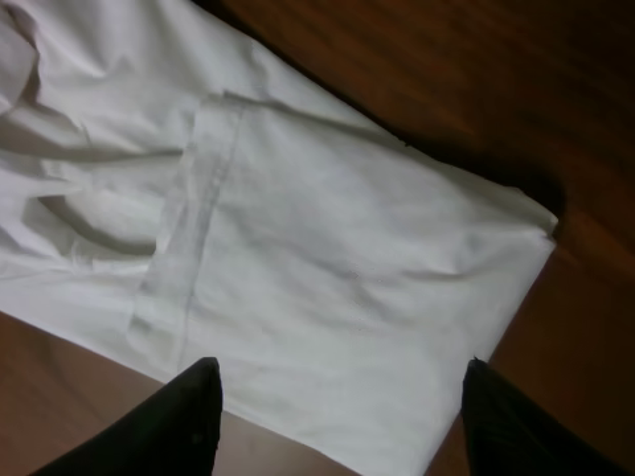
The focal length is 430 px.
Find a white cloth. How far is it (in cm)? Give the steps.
Position in the image: (177, 210)
Edge pixels: (125, 364), (271, 54)
Apparent size = √((271 - 125)² + (364 - 54)²) = 343 px
Real size ≈ 21.0 cm
Depth = focal length × real size / apparent size = 430 × 21.0 / 343 = 26.3 cm
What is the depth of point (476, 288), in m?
0.237
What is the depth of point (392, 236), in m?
0.238
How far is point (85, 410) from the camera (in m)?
0.293
